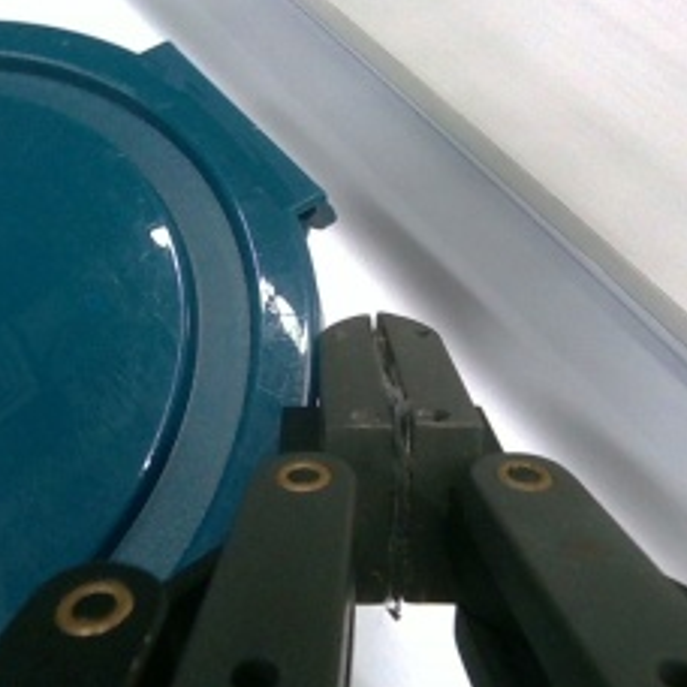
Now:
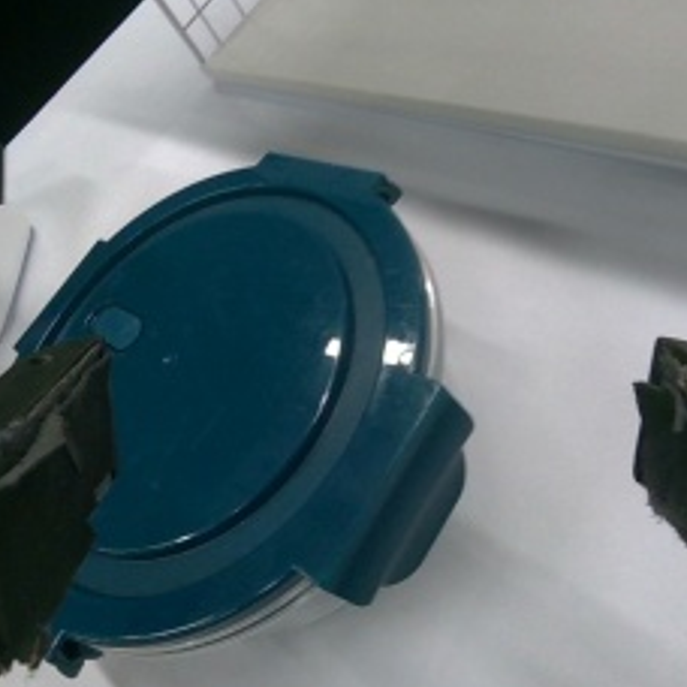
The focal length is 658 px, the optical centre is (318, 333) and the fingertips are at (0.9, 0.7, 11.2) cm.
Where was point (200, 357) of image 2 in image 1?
out of view
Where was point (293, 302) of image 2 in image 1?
[94, 352]
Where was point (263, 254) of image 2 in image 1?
[82, 222]
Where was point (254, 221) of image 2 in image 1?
[92, 150]
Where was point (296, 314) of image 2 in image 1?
[90, 380]
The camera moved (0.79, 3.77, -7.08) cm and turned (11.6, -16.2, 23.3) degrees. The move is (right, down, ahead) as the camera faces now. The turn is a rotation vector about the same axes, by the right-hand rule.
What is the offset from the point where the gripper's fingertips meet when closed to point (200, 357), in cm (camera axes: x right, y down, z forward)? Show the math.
In image 1: out of view, so can't triangulate
Estimated depth ≈ 18.0 cm
Right of the camera = (x − centre x) × depth ÷ focal length = (200 − 318) × 18.0 ÷ 658 = -3.2 cm
Down from the camera = (y − centre y) × depth ÷ focal length = (357 − 333) × 18.0 ÷ 658 = 0.7 cm
Offset = (right, down, depth) − fingertips = (-3.2, 0.7, 18.0) − (0.9, 0.7, 11.2) = (-4.1, 0.0, 6.8) cm
If I closed now, would that point be between the fingertips? no
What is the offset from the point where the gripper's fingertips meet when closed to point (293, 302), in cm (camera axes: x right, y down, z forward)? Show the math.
In image 1: (94, 352)
Lens distortion: small
Without the rotation = (94, 352) rotated by (-11.6, 16.2, -23.3) degrees = (331, 531)
Disparity in y = 531 − 302 = 229 px
Pixels from centre = 531 − 333 = 198 px
Depth = (focal length × move down − pixels from centre × move ahead) ÷ disparity = (658 × 3.77 − 198 × (-7.08)) ÷ 229 = (2480.66 − (-1401.84)) ÷ 229 = 3882.5 ÷ 229 = 17.0 cm
Right of the camera = (x − centre x) × depth ÷ focal length = (293 − 318) × 17.0 ÷ 658 = -0.6 cm
Down from the camera = (y − centre y) × depth ÷ focal length = (302 − 333) × 17.0 ÷ 658 = -0.8 cm
Offset = (right, down, depth) − fingertips = (-0.6, -0.8, 17.0) − (0.9, 0.7, 11.2) = (-1.5, -1.5, 5.8) cm
If I closed now, would that point be between the fingertips? no
